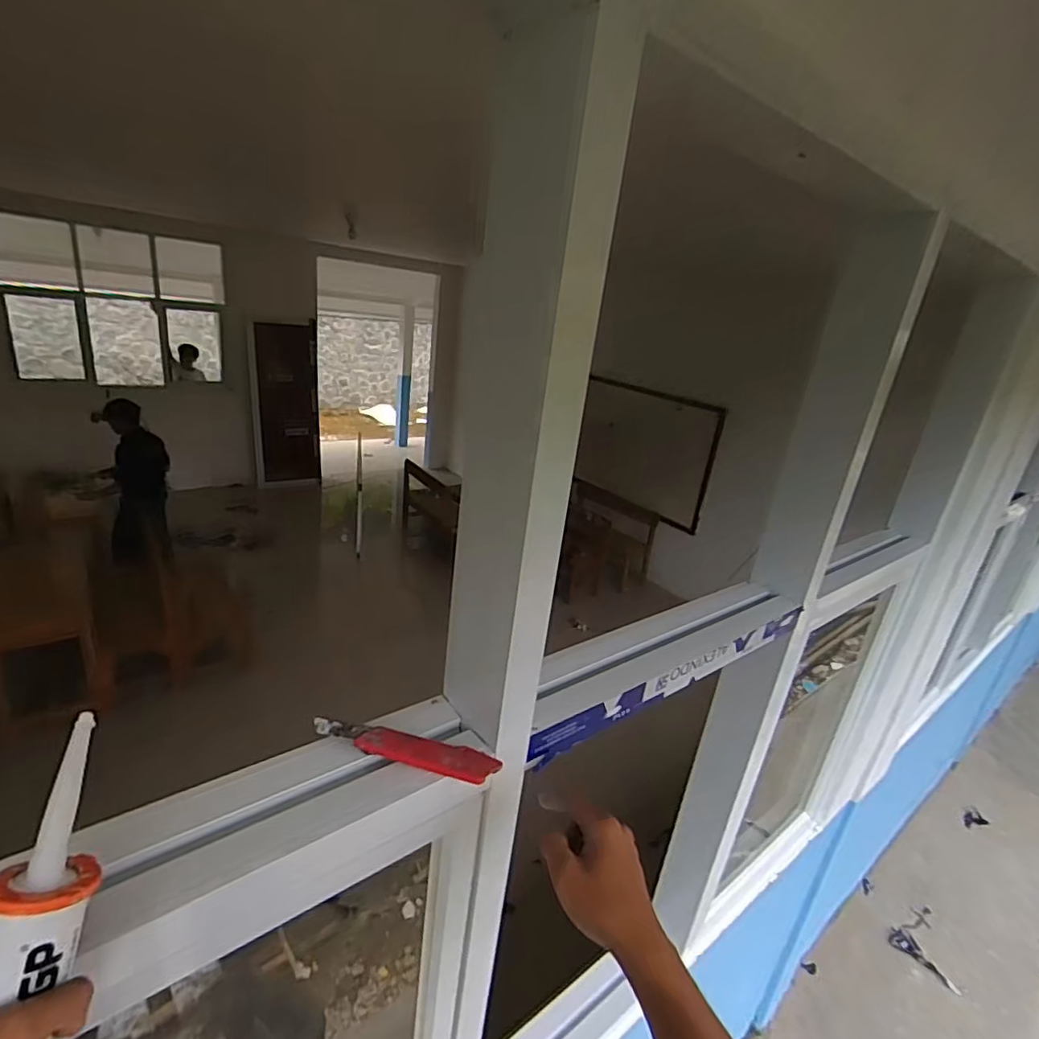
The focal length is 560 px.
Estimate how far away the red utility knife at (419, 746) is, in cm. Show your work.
Edges: (313, 723), (496, 772)
Physical size across the line of sight ≈ 17.9 cm
Size in pixels = √((496 − 313)² + (772 − 723)²) = 189 px
Depth = focal length × physical size / size in pixels = 560 × 17.9 / 189 = 53.0 cm
